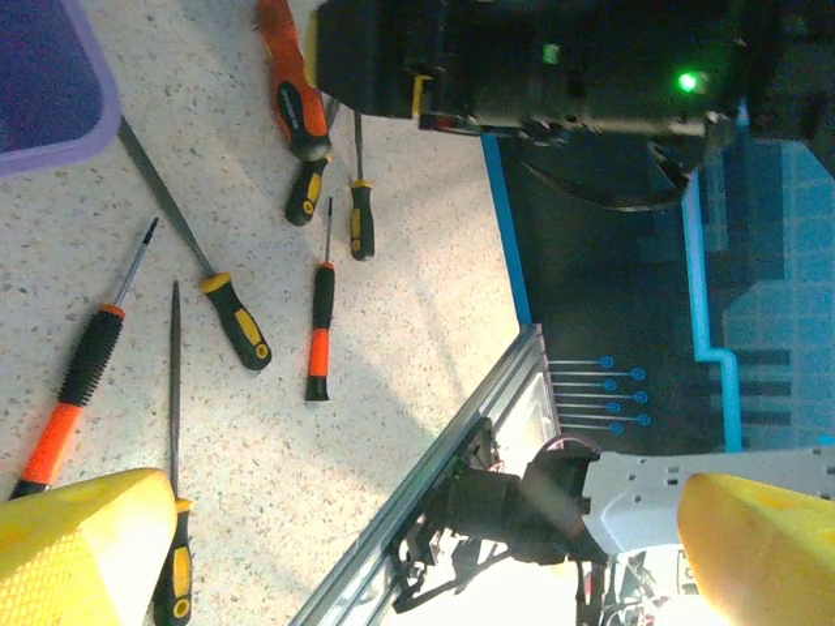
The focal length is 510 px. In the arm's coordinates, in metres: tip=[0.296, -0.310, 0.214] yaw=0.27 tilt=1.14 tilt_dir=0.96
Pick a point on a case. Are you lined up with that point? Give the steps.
Case: at (47, 78)
Where the gripper would land if lowered straight down: left of the picture
Gap right in the picture ≈ -0.014 m, ignoring height (the point only appears right of the landing spot because of the viewpoint)
Gap up in the picture ≈ 0.124 m
Picture right, in the arm's axes = (cos(yaw), sin(yaw)) = (cos(0.27), sin(0.27)) = (0.964, 0.267)
Picture up, in the arm's axes = (-sin(yaw), cos(yaw)) = (-0.267, 0.964)
Move = gap right × picture right + gap up × picture up = -0.014 × (0.964, 0.267) + 0.124 × (-0.267, 0.964) = (-0.047, 0.116) m
New position = tip + move = (0.296, -0.310) + (-0.047, 0.116) = (0.249, -0.194) m
Length of the move = √((-0.047)² + 0.116²) = 0.125 m
Lined up (within 0.02 m)? 0.125 ≥ 0.02, so no
